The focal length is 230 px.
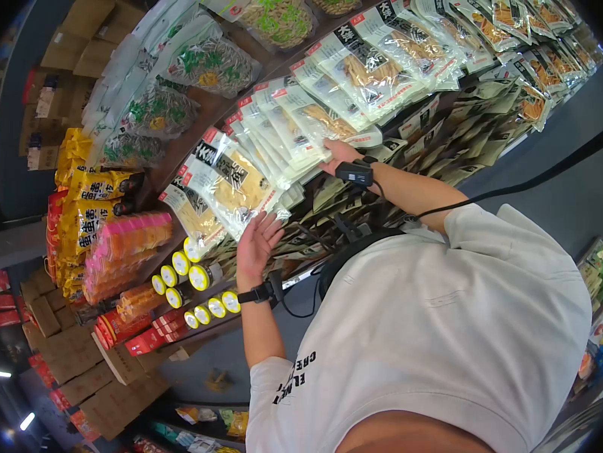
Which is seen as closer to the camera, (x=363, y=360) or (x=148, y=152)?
(x=363, y=360)

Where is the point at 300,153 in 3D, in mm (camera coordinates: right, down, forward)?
(-1, -169, 520)

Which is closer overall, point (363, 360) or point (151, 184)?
point (363, 360)

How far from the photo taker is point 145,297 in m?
0.915

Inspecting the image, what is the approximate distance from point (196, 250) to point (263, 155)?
0.433 meters

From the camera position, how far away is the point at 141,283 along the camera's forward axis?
1.007m

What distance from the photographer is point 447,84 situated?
1.381 feet

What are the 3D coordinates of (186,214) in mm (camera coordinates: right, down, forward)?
(-414, -45, 759)

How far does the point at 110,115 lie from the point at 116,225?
1.114 ft

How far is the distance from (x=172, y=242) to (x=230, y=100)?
59.6cm

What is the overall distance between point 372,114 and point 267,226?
1.257ft

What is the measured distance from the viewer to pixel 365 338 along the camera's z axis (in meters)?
0.221

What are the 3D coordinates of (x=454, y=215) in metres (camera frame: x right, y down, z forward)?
(0.228, -0.017, 0.293)

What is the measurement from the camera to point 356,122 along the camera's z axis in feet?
1.716

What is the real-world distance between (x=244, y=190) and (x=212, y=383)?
240.1 centimetres

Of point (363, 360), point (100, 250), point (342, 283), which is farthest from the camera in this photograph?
point (100, 250)

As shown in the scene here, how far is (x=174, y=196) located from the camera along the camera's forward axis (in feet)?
2.466

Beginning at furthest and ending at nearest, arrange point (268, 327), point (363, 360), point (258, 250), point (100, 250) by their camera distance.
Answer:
1. point (100, 250)
2. point (258, 250)
3. point (268, 327)
4. point (363, 360)

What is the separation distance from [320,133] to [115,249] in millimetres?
698

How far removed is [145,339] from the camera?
1.065m

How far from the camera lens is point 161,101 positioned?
449 mm

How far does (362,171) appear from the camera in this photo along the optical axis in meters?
0.394
